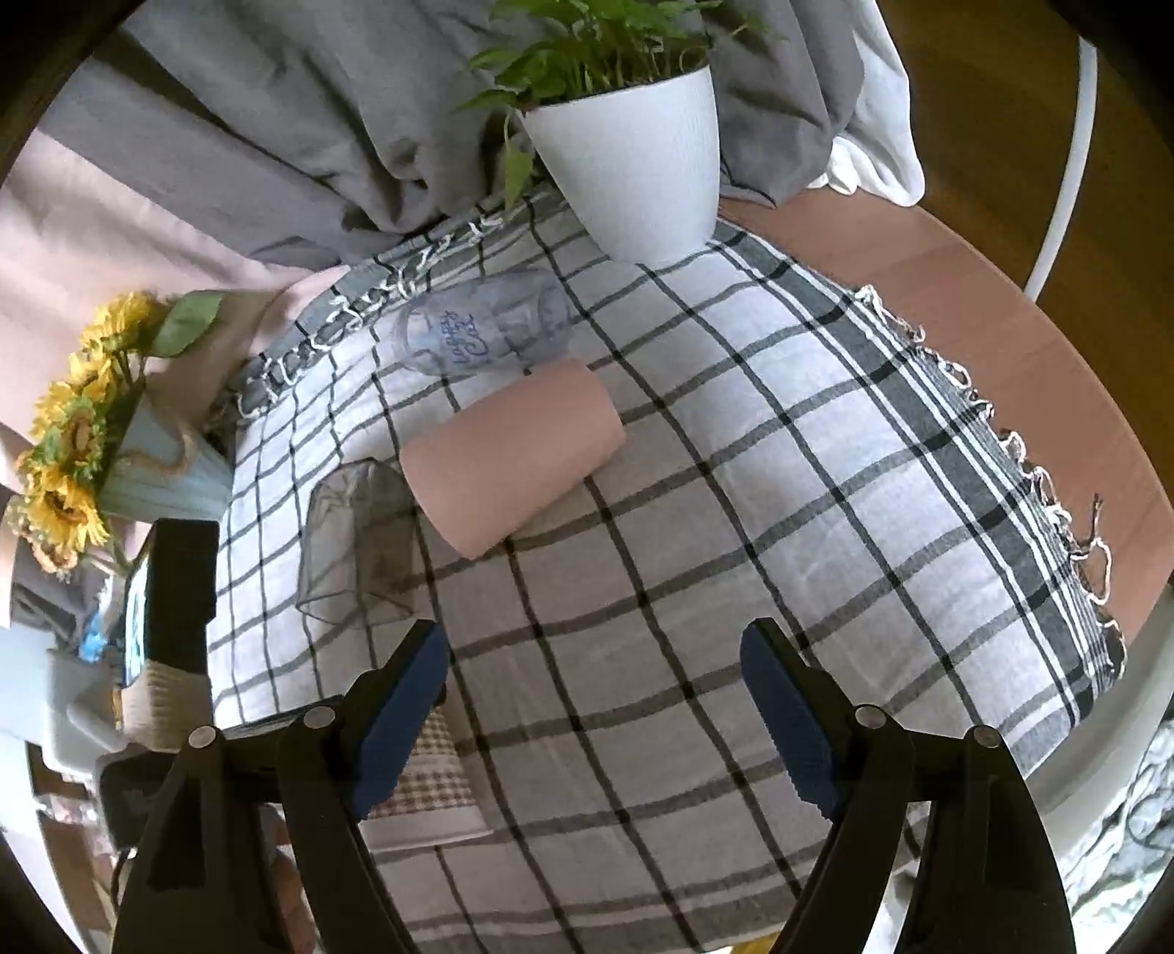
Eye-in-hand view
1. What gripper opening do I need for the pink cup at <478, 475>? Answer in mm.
63
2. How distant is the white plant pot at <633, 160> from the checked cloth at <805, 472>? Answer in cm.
22
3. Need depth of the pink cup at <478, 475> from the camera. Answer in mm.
206
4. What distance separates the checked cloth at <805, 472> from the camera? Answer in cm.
22
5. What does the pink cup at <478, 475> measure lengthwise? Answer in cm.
11
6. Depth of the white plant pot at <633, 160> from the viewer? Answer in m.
0.23
